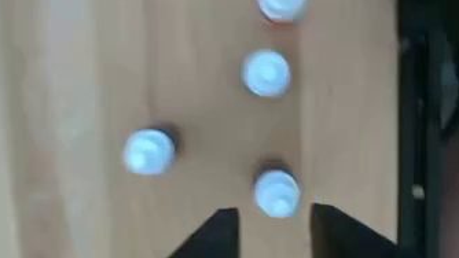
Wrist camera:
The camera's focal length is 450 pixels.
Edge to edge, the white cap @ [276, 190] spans 1.8 cm.
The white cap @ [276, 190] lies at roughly 16.9 cm from the camera.
